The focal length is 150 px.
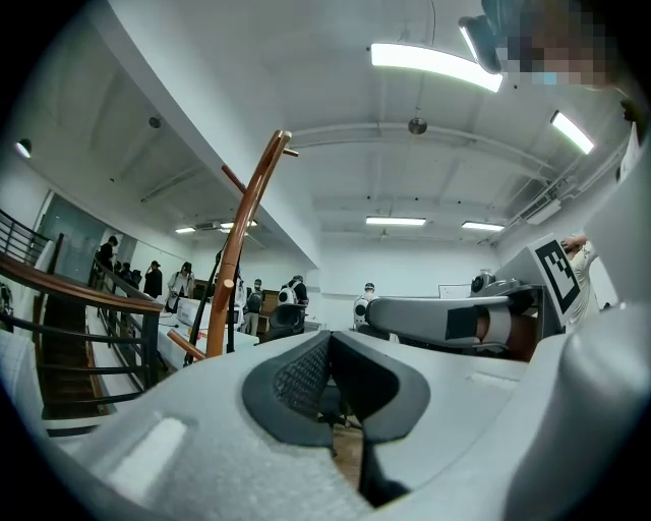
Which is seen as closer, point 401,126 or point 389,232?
point 401,126

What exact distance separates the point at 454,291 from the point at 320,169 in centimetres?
405.0

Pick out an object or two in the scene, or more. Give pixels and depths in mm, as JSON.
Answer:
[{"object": "pole", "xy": [233, 242], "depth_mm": 299}]

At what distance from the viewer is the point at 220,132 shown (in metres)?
0.91

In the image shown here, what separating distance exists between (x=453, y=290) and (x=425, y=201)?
2217 millimetres

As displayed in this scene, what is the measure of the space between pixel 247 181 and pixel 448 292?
440.3 cm

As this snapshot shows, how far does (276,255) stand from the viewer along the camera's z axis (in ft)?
15.27

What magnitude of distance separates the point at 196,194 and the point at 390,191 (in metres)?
4.78

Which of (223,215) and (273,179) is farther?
(223,215)

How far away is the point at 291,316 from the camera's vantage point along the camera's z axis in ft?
3.05

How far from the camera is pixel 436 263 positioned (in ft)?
11.71

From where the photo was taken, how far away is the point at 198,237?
211.83 inches

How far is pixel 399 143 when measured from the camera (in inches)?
70.79

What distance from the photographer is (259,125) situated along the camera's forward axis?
4.430 ft

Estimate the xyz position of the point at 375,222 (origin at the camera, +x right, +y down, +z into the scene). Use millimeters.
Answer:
(999, -693, 2923)

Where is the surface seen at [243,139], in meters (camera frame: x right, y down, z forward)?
(-0.806, -1.157, 1.187)

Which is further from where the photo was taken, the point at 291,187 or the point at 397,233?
the point at 397,233

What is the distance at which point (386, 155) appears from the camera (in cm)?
213.7
